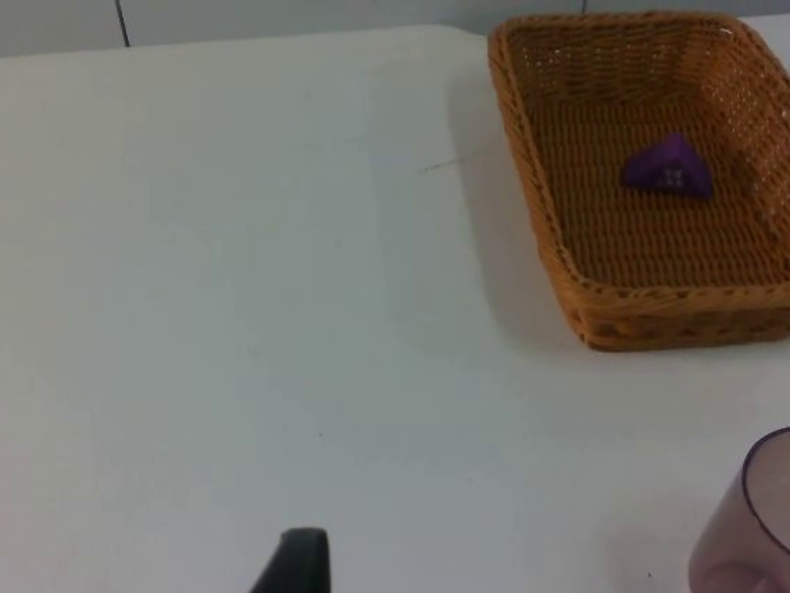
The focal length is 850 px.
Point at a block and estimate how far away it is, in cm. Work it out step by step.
Position in the image: (667, 168)
Endpoints: (665, 192), (674, 134)
Span in pixels = sqrt((674 - 665)^2 + (192 - 134)^2) = 59 px
True span ≈ 3.9 cm
Depth = focal length * true span / span in pixels = 850 * 3.9 / 59 = 56.2 cm
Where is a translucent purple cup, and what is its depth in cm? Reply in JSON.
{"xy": [751, 563], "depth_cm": 35.3}
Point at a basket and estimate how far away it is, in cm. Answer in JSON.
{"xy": [535, 168], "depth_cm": 53.9}
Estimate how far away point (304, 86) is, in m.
0.708
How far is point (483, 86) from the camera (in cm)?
70.6
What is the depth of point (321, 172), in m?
0.633
